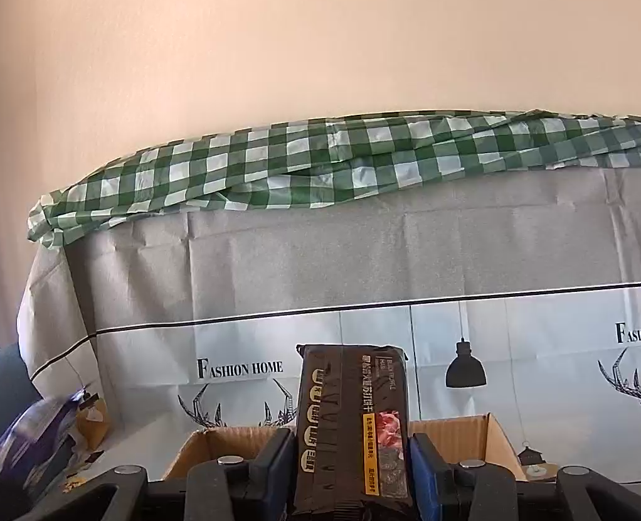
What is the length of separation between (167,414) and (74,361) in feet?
0.55

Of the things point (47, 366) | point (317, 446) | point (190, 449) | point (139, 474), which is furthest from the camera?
point (47, 366)

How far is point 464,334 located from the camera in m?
0.63

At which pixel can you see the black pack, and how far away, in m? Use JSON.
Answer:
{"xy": [350, 425], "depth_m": 0.133}

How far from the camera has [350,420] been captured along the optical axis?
0.14 metres

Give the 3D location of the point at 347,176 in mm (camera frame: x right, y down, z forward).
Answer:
(38, -122, 673)

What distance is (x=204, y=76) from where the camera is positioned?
0.86 meters

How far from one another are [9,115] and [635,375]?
1384mm

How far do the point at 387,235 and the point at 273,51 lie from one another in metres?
0.45

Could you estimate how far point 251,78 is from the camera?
847 millimetres

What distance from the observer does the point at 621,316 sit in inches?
23.21

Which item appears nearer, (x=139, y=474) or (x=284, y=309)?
(x=139, y=474)

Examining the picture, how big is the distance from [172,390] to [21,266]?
1.996 feet

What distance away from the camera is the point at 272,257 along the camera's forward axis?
0.69m

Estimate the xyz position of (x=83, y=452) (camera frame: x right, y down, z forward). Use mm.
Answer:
(-384, 289, 632)

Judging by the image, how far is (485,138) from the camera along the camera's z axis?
26.03 inches

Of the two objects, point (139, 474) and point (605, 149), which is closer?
point (139, 474)

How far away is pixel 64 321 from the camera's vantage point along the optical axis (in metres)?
0.66
